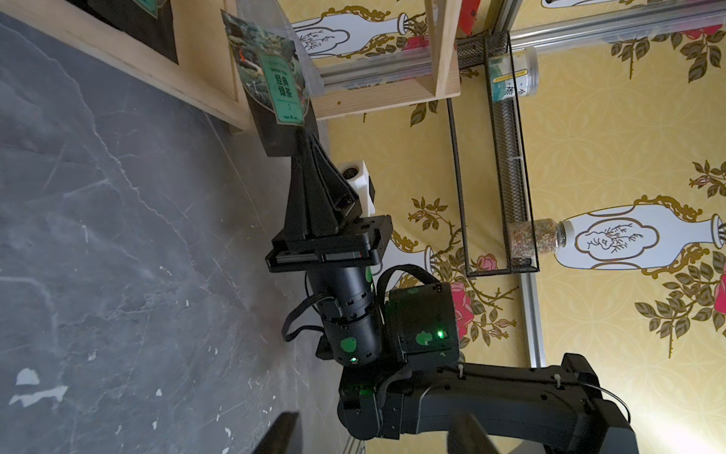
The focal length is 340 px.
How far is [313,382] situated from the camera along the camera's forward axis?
0.507 m

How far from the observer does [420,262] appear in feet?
2.582

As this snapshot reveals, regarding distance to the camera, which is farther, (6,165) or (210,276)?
(210,276)

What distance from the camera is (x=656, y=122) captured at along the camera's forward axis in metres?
0.727

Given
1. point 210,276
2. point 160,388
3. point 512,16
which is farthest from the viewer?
point 512,16

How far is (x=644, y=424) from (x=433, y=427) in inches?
26.22

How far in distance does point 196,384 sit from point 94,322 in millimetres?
98

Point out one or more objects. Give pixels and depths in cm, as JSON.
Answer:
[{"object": "jar", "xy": [511, 81], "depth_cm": 65.8}]

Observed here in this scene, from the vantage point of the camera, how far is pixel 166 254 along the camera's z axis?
0.811 ft

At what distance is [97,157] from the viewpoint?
8.00 inches

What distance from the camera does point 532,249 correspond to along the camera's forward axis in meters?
0.628

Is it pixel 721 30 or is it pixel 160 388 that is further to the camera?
pixel 721 30

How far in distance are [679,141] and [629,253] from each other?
0.808 ft

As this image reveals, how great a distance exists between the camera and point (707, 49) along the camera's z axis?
0.721 m

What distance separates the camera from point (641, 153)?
0.727m

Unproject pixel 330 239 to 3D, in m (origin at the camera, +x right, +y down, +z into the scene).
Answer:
(-0.025, 0.009, 0.266)

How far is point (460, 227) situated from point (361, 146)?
0.298 meters

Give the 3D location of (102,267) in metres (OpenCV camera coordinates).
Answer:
(-0.148, 0.022, 0.198)
